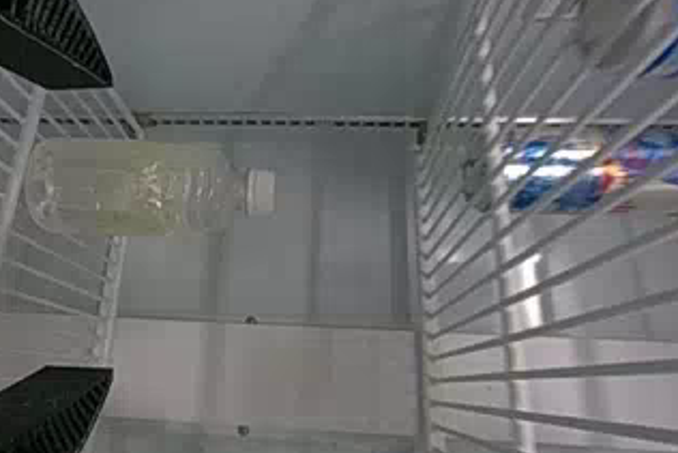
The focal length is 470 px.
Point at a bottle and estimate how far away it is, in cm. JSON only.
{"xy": [138, 190], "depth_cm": 28.0}
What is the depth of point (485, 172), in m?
0.266
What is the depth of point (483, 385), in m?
0.379
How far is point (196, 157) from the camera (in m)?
0.291
